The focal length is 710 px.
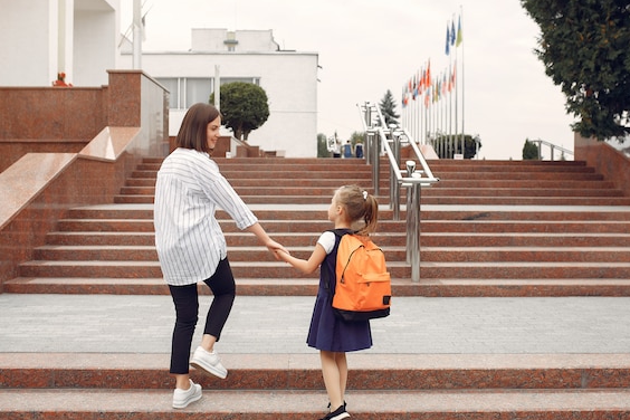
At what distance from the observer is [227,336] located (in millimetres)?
5397

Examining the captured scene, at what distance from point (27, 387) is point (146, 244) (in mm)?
4050

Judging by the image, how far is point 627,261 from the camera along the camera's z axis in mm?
8274

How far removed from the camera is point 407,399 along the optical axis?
4368 millimetres

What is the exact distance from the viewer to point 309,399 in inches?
171

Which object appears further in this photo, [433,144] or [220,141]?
[433,144]

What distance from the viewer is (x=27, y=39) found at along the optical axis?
17664 millimetres

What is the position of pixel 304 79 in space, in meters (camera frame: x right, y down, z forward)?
(-0.51, -6.33, 34.34)

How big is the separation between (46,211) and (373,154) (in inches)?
203

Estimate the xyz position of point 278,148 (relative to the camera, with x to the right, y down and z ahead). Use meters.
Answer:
(-1.80, -3.07, 35.01)

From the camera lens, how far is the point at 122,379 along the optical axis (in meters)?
4.50

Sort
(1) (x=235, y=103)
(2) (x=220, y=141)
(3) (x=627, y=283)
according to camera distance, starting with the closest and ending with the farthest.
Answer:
(3) (x=627, y=283) < (2) (x=220, y=141) < (1) (x=235, y=103)

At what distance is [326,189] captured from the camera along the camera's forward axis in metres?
11.6

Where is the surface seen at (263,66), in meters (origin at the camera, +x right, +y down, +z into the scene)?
(-2.52, -6.98, 34.36)

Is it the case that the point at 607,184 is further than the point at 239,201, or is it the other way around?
the point at 607,184

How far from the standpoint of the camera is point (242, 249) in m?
8.19

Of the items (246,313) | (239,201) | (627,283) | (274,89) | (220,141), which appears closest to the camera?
(239,201)

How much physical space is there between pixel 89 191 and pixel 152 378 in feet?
19.9

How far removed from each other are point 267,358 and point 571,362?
2.01 metres

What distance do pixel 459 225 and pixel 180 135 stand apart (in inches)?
225

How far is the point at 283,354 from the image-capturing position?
4.86 metres

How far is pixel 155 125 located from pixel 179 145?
34.1ft

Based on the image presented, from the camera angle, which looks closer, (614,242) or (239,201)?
(239,201)
